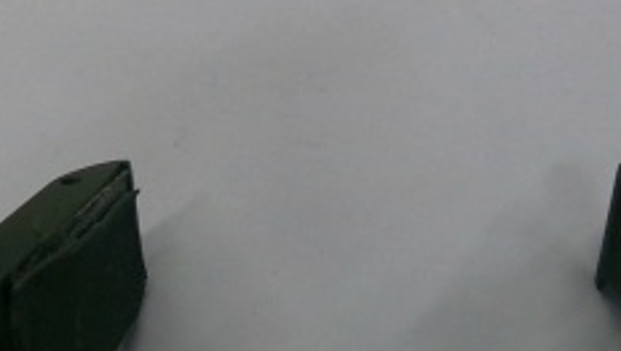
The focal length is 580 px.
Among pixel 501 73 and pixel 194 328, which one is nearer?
pixel 194 328

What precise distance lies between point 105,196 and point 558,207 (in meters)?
0.080

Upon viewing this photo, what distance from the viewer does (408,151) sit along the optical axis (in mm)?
115

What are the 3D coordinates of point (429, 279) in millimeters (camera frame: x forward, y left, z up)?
(102, -21, -19)

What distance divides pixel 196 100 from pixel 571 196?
77mm

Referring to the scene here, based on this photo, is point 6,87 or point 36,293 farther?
point 6,87

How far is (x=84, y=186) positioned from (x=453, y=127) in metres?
0.071

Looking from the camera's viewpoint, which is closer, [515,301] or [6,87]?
[515,301]

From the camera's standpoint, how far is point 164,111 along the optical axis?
0.394 ft

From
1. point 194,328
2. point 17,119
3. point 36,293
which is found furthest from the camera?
point 17,119

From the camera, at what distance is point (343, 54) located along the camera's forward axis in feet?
0.415

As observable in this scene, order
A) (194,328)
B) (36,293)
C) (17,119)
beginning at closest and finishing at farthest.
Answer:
(36,293) → (194,328) → (17,119)

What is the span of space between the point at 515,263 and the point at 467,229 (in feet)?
0.035

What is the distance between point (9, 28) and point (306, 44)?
0.214 ft

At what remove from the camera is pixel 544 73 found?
12.3cm

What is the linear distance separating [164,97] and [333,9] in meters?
0.042

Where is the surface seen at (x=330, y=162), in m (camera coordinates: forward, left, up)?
(0.114, -0.004, 0.003)

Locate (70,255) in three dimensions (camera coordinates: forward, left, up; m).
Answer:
(0.070, 0.028, -0.010)

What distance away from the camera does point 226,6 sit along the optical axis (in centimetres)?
13.3

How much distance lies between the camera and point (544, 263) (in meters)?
0.103

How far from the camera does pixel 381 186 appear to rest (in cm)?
11.1

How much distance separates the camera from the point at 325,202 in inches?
4.32

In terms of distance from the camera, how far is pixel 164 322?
99mm
